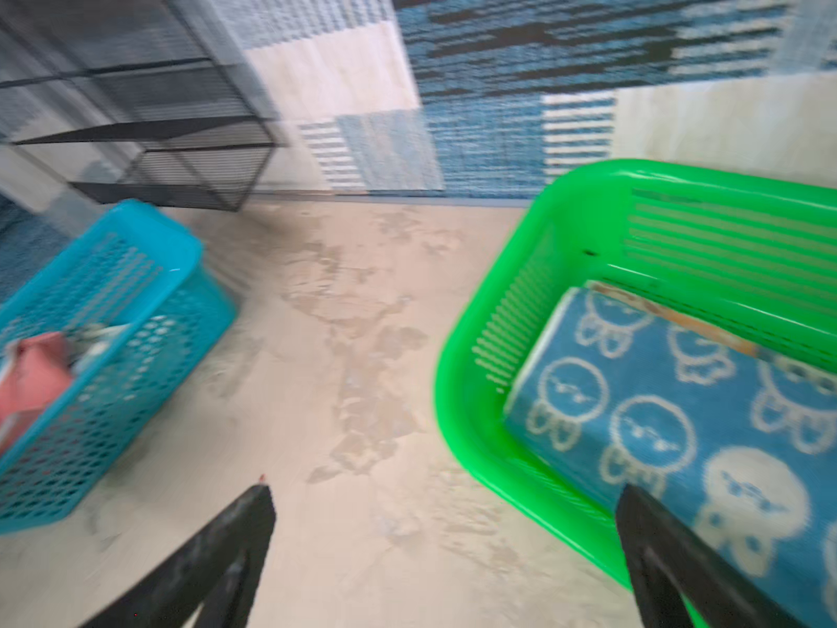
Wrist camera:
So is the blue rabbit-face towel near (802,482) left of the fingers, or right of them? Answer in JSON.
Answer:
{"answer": "right"}
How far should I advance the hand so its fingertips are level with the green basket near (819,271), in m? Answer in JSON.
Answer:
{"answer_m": 0.175}
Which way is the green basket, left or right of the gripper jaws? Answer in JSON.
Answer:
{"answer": "right"}
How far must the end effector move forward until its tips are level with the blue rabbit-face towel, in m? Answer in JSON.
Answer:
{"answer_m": 0.077}
